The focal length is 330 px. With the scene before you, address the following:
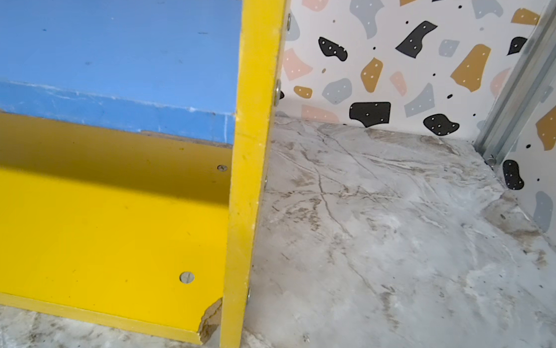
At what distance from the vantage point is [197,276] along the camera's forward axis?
21.7 cm

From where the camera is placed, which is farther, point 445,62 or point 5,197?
point 445,62

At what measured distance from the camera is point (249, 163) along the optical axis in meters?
0.12

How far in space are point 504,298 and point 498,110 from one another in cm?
30.1

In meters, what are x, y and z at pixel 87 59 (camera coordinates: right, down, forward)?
(-0.081, -0.045, 0.137)

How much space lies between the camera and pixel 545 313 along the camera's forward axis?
26.1 cm

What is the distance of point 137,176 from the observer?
291mm

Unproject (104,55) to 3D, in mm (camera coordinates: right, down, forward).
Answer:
(-78, -49, 144)

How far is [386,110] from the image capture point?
1.639 ft

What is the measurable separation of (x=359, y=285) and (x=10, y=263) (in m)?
0.25

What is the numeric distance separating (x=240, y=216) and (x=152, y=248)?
126mm

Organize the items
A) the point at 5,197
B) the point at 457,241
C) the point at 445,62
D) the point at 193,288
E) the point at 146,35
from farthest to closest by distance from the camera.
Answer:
1. the point at 445,62
2. the point at 457,241
3. the point at 5,197
4. the point at 193,288
5. the point at 146,35

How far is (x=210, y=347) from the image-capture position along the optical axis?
0.19 metres

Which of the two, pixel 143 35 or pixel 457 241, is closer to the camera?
pixel 143 35

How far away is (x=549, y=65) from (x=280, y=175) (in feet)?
1.14

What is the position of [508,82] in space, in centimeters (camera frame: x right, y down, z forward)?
(29.0, -10.7, 47.7)

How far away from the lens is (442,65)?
469 millimetres

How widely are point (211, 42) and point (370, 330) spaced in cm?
19.2

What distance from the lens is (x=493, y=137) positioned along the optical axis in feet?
1.62

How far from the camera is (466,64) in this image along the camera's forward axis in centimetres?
47.0

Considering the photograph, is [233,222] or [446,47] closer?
[233,222]

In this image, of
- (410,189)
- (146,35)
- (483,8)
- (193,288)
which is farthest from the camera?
(483,8)

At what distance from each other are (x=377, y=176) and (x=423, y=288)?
0.14 metres
